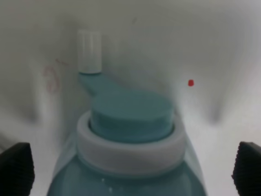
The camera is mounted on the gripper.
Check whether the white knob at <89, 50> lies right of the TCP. no
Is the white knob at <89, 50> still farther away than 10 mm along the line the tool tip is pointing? yes
